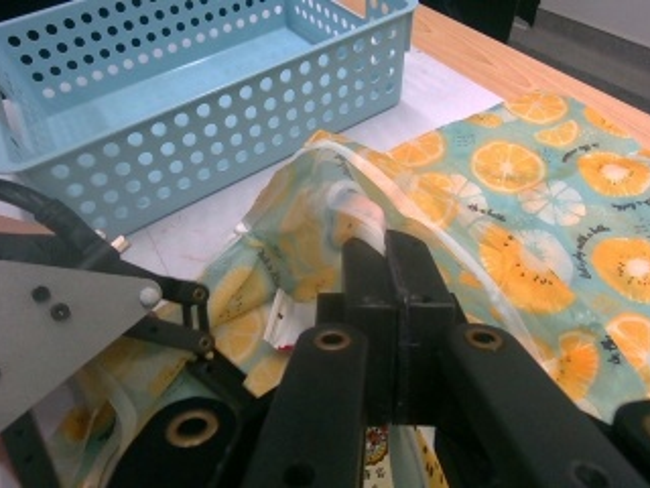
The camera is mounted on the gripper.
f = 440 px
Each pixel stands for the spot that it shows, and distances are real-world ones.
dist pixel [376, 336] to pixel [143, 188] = 0.25 m
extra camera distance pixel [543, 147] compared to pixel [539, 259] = 0.06 m
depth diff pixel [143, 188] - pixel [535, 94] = -0.06 m
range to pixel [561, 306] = 0.23 m
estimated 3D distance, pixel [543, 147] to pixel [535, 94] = 0.06 m
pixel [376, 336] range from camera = 0.08 m
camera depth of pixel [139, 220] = 0.31 m
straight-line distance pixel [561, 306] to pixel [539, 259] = 0.04 m
